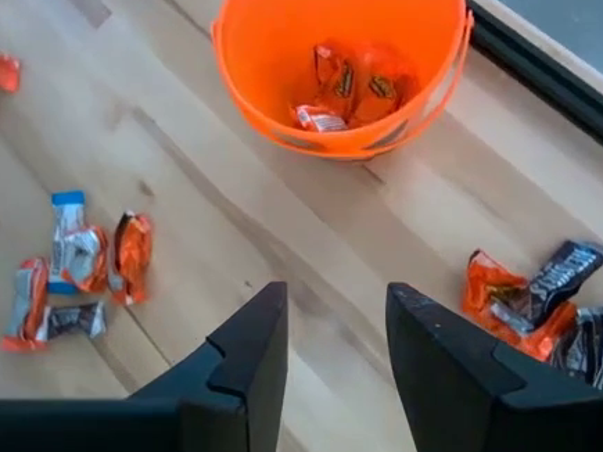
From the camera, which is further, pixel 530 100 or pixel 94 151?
pixel 94 151

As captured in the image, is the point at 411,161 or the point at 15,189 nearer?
the point at 411,161

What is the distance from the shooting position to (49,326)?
39.1 centimetres

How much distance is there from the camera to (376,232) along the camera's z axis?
35.3 cm

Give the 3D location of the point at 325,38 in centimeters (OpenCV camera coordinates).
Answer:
(1.9, -15.5, 37.2)

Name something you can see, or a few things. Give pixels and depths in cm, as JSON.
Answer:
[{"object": "orange basket", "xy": [343, 54], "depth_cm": 36.5}]

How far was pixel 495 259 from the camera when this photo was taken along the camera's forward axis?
33.0cm

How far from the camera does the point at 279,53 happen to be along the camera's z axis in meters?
0.344

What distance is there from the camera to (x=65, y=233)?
40.0cm

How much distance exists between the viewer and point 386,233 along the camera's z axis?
13.83 inches

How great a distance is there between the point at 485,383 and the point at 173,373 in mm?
44

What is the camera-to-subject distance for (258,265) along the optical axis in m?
0.370

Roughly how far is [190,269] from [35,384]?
17.9 centimetres

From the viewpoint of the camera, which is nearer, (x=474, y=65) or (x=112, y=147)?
(x=474, y=65)

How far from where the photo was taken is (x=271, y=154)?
38.3 cm

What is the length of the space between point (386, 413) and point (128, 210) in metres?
0.277

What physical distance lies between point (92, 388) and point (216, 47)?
30.1 cm

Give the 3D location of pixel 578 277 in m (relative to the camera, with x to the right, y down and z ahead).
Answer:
(0.183, 0.034, 0.294)
